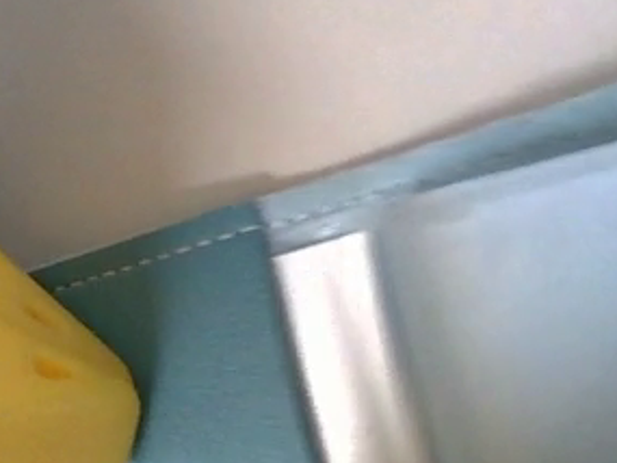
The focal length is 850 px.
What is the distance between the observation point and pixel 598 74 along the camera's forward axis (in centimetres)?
7.8

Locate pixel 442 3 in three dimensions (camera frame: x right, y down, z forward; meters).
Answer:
(0.013, -0.021, 0.084)

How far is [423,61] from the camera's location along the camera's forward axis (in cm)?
8.6

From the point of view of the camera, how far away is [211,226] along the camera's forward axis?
4.02 inches

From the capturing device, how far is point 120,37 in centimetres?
10.5

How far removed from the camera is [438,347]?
0.089 m

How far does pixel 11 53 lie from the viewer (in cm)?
11.5

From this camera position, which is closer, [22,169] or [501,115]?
[501,115]

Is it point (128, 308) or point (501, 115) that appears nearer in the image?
point (501, 115)

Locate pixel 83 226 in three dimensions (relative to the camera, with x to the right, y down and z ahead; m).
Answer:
(-0.030, -0.001, 0.113)

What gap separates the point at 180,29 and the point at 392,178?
3.1cm

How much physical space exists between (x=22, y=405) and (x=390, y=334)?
0.128ft

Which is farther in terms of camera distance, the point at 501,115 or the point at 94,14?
the point at 94,14

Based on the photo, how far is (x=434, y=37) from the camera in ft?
0.279

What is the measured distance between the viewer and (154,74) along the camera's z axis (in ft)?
0.338

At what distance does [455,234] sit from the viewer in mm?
87

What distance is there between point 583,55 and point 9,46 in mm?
74

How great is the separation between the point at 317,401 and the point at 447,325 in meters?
0.019

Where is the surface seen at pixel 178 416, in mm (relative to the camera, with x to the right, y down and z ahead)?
(-17, 24, 108)

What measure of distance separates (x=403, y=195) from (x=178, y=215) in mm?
30

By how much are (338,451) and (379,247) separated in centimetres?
2.5
